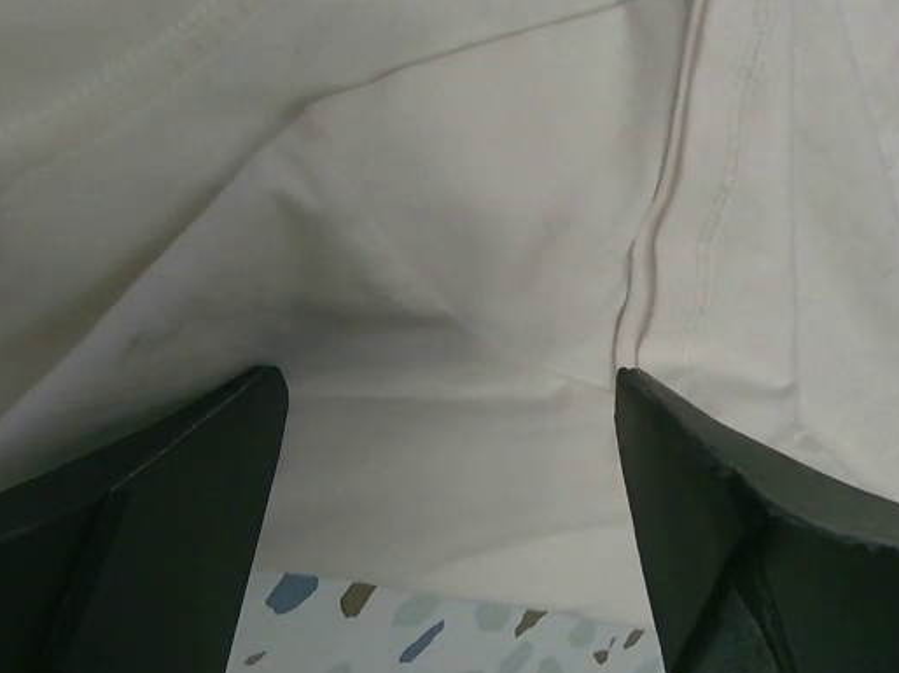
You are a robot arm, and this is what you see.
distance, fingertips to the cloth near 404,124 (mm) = 58
